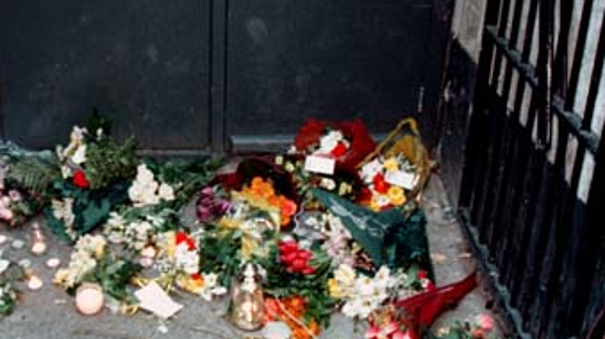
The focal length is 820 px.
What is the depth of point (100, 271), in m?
3.396
